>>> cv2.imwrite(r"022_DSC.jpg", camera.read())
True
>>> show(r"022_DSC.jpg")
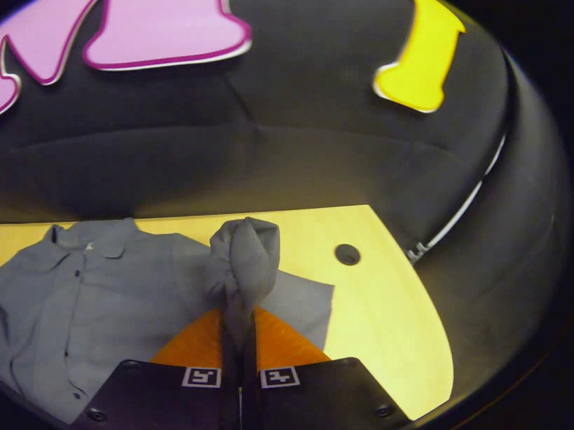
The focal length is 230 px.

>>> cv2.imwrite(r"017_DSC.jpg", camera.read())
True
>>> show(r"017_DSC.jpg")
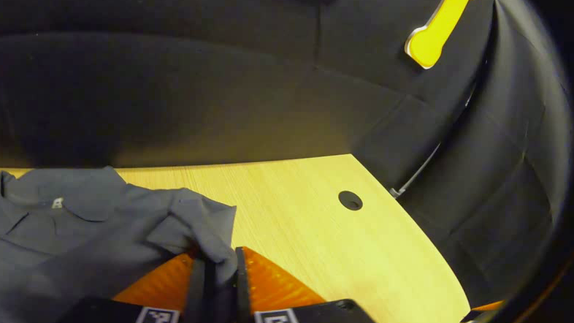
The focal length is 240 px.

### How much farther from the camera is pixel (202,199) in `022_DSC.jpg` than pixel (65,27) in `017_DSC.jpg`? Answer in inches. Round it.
11 inches

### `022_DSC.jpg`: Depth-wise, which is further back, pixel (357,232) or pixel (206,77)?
pixel (357,232)

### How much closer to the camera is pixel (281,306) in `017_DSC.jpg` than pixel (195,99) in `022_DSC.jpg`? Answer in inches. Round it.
4 inches

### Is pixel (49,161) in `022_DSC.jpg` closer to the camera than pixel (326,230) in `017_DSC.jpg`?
yes

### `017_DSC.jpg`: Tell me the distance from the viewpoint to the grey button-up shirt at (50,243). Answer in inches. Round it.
6 inches

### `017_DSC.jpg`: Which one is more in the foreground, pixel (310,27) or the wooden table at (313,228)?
pixel (310,27)

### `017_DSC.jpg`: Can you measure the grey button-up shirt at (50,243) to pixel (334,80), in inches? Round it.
16 inches

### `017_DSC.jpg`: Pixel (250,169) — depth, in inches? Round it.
16 inches

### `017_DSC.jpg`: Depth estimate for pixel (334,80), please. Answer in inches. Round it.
11 inches

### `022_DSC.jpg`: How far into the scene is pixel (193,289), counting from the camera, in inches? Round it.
11 inches

